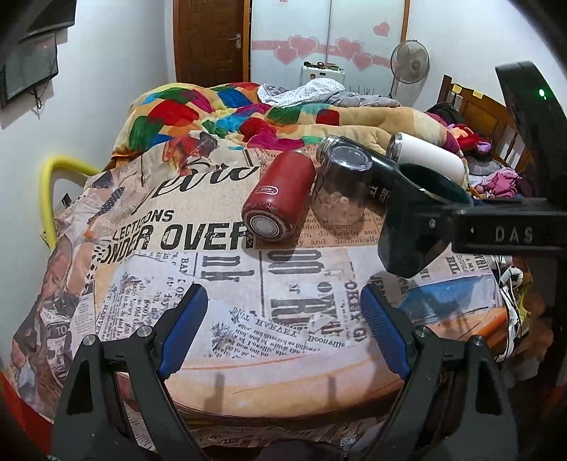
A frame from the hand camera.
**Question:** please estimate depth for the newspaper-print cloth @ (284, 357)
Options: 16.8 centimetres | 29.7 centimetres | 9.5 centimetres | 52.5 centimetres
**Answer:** 16.8 centimetres

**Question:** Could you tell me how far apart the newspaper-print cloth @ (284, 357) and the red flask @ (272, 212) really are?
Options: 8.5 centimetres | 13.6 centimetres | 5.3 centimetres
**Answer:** 13.6 centimetres

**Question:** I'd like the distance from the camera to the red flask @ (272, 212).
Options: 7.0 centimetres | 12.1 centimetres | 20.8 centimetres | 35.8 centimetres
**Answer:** 20.8 centimetres

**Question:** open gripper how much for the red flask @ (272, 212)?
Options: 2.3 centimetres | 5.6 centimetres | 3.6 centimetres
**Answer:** 5.6 centimetres

